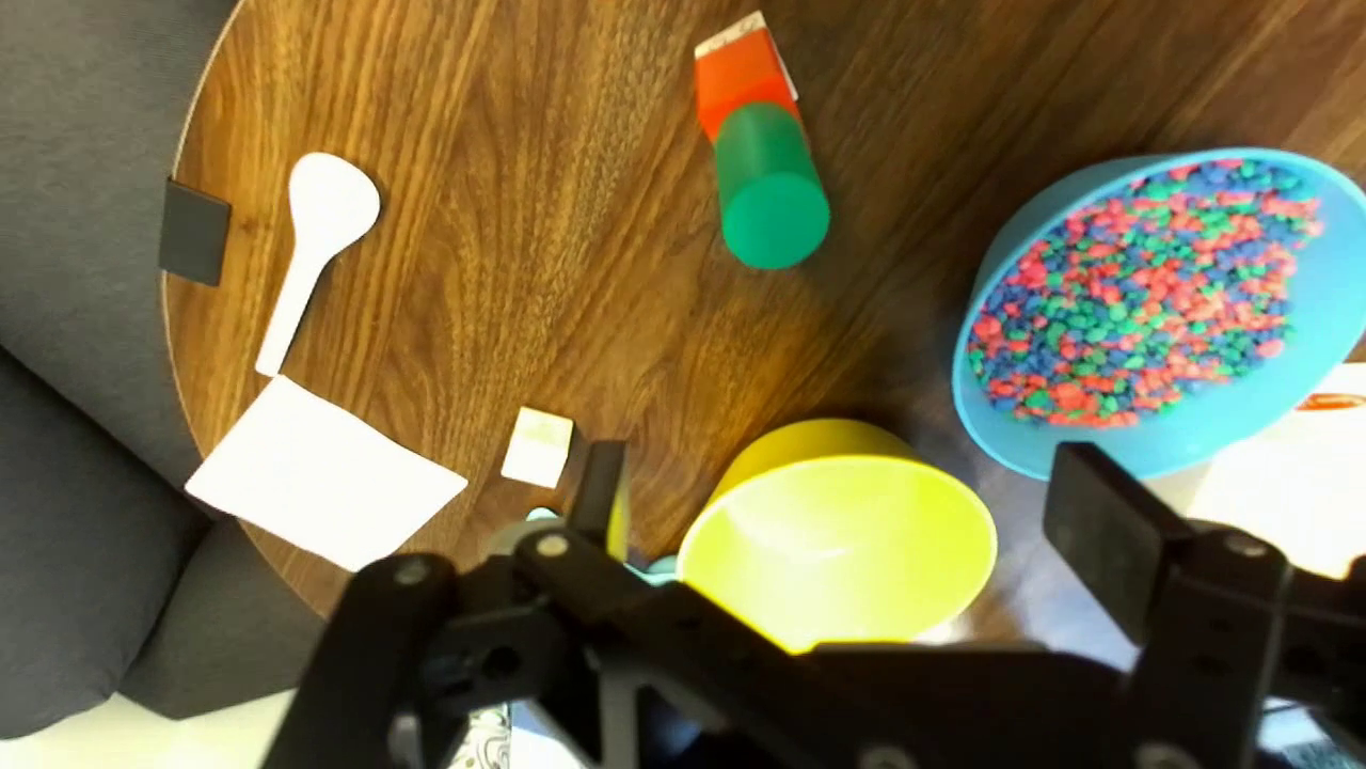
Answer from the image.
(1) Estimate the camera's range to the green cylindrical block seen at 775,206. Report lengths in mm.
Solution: about 202 millimetres
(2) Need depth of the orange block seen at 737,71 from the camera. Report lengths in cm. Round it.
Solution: about 26 centimetres
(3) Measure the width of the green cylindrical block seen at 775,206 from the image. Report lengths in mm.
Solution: about 27 millimetres
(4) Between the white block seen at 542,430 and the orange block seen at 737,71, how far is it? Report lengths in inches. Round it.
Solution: about 9 inches
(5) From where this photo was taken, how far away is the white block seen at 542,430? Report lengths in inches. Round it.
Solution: about 17 inches
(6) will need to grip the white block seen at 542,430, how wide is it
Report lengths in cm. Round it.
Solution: about 3 centimetres
